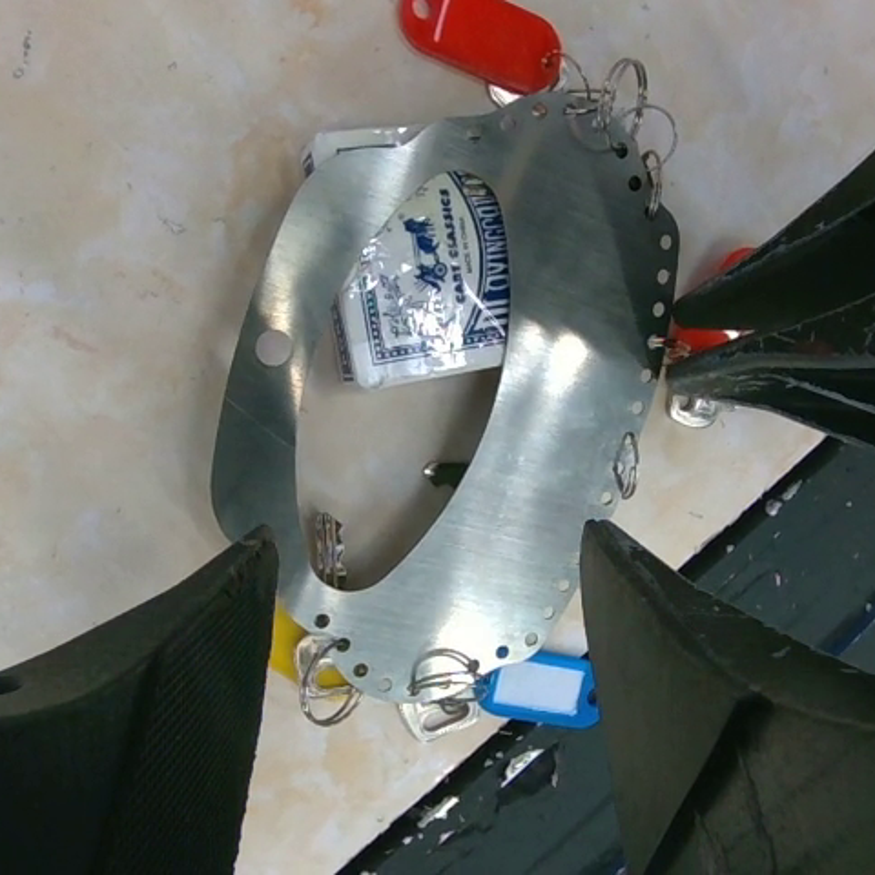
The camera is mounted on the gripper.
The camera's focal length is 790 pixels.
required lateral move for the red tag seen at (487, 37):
Right.
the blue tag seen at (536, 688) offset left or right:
Right: 1.3 inches.
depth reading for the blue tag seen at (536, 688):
9.7 inches.
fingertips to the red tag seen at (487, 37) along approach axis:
5.8 inches.
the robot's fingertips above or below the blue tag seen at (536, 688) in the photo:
Above.
